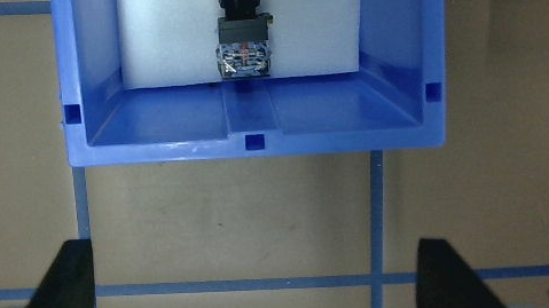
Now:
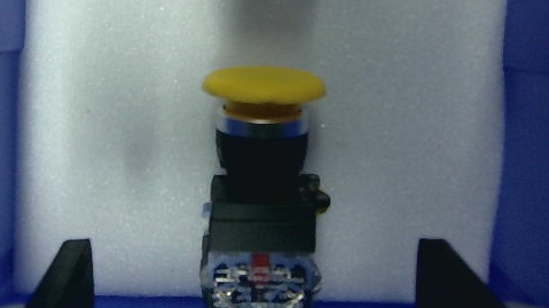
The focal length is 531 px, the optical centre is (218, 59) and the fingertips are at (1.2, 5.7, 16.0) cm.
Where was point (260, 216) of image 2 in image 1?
[241, 26]
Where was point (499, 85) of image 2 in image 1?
out of view
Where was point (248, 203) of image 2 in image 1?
[235, 20]
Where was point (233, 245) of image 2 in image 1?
[230, 40]
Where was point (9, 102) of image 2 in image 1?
out of view
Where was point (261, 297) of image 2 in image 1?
[246, 63]
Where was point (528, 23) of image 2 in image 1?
out of view
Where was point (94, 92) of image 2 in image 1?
out of view
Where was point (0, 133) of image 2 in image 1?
[112, 5]
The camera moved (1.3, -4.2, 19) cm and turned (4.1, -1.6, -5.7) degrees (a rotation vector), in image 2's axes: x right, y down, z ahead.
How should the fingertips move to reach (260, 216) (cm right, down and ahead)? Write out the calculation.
Same point in image 1: (241, 26)
Lens distortion: small
Corrected for the turn = (241, 26) rotated by (-4.1, 1.6, 5.7) degrees = (257, 67)
Parallax in y = 67 − 216 = -149 px
Pixels from centre = 67 − 59 = 8 px
Depth = (focal length × move down − pixels from centre × move ahead) / parallax = (531 × (-4.2) − 8 × 19) / (-149) = (-2230.2 − 152) / (-149) = -2382.2 / (-149) = 16.0 cm
Right of the camera = (x − centre x) × depth / focal length = (260 − 218) × 16.0 / 531 = 1.3 cm
Down from the camera = (y − centre y) × depth / focal length = (216 − 59) × 16.0 / 531 = 4.7 cm
From the fingertips = (right, down, depth) − fingertips = (1.3, 4.7, 16.0) − (1.2, 5.7, 16.0) = (0.1, -1.0, 0.0) cm
If I closed now, would that point be between the fingertips? maybe
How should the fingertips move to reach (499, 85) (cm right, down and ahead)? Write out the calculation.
Same point in image 1: out of view, so can't triangulate
Depth ≈ 18.5 cm
Right of the camera = (x − centre x) × depth / focal length = (499 − 218) × 18.5 / 531 = 9.8 cm
Down from the camera = (y − centre y) × depth / focal length = (85 − 59) × 18.5 / 531 = 0.9 cm
From the fingertips = (right, down, depth) − fingertips = (9.8, 0.9, 18.5) − (1.2, 5.7, 16.0) = (8.6, -4.8, 2.5) cm
If I closed now, would that point be between the fingertips? no
